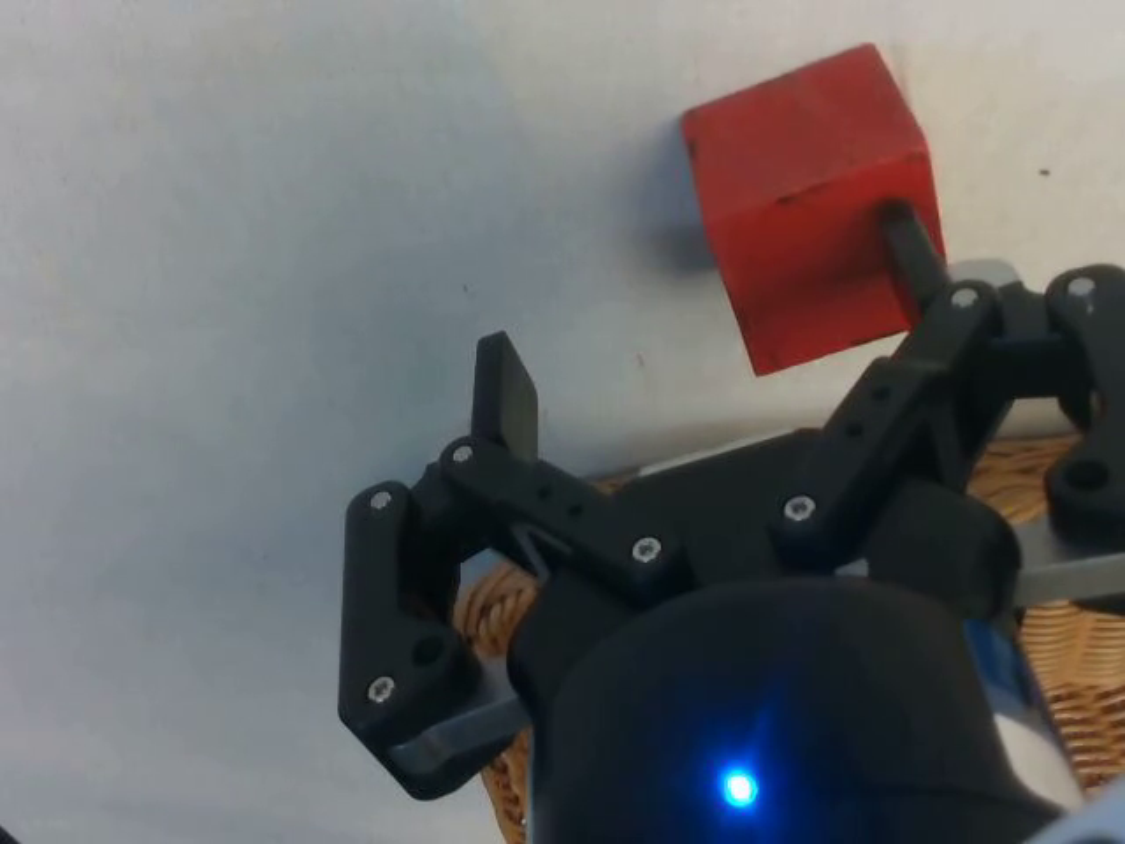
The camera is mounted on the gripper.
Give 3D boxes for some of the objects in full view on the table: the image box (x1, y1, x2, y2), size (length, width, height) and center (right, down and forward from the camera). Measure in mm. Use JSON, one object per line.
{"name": "red cube", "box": [682, 44, 942, 375], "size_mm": [49, 47, 52], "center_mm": [59, -52, 260]}

